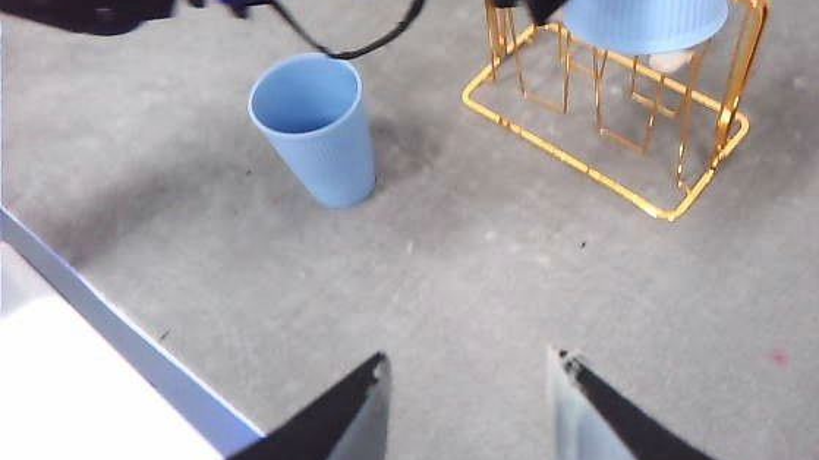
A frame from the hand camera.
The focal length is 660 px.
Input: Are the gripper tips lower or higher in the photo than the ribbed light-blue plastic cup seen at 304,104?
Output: lower
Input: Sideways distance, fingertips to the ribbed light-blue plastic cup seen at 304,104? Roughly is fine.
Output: left: 14 centimeters
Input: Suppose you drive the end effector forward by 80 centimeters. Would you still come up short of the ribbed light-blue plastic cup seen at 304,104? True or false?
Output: false
